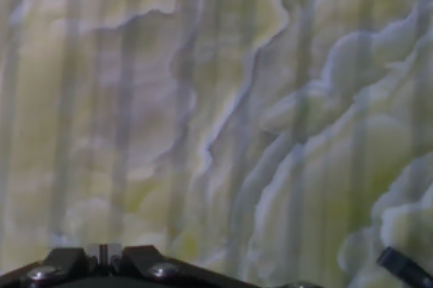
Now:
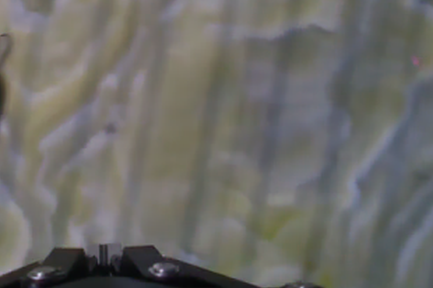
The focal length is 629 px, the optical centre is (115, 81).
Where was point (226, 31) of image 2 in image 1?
[73, 25]
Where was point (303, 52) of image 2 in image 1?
[147, 36]
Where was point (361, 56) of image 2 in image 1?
[200, 33]
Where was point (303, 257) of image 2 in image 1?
[166, 224]
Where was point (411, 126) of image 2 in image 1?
[254, 92]
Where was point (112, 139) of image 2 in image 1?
out of view
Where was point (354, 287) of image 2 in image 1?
[217, 248]
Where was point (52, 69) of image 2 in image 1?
out of view
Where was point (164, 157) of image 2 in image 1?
[27, 150]
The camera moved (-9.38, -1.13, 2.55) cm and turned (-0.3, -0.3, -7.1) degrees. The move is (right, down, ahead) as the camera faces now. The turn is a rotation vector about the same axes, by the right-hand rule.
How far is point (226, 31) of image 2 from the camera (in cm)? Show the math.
In image 1: (73, 25)
Lens distortion: small
Without the rotation = (73, 25) rotated by (0.3, 0.3, 7.1) degrees = (84, 17)
Disparity in x = 84 - 226 = -142 px
Pixels from centre = 84 - 115 = -31 px
Depth = (focal length × move right - pixels from centre × move ahead) / disparity = (629 × (-9.38) - (-31) × 2.55) / (-142) = (-5900.02 - (-79.05)) / (-142) = -5820.97 / (-142) = 41.0 cm
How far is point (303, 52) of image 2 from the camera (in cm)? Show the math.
In image 1: (147, 36)
Lens distortion: small
Without the rotation = (147, 36) rotated by (0.3, 0.3, 7.1) degrees = (156, 37)
Disparity in x = 156 - 303 = -147 px
Pixels from centre = 156 - 115 = 41 px
Depth = (focal length × move right - pixels from centre × move ahead) / disparity = (629 × (-9.38) - 41 × 2.55) / (-147) = (-5900.02 - 104.55) / (-147) = -6004.57 / (-147) = 40.8 cm
